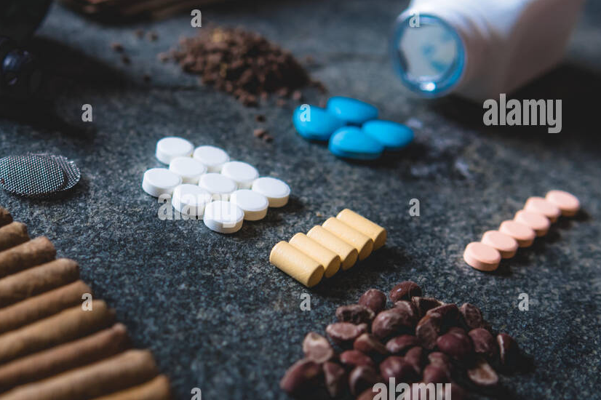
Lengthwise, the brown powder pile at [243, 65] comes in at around 4.5 cm.
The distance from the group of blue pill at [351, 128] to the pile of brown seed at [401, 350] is 9.0 cm.
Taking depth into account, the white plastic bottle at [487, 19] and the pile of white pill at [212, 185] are 10.3 cm apart.
